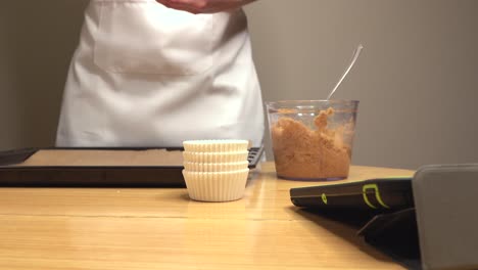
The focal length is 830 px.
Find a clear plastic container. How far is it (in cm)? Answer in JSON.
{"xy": [313, 138], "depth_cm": 110.0}
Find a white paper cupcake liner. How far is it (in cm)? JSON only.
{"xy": [216, 185], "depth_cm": 93.2}
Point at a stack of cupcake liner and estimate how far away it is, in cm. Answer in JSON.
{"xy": [216, 169], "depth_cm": 92.7}
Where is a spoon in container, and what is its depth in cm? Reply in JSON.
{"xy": [347, 70], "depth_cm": 111.8}
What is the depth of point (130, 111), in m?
1.415
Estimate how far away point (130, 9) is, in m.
1.426
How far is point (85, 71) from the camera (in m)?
1.456
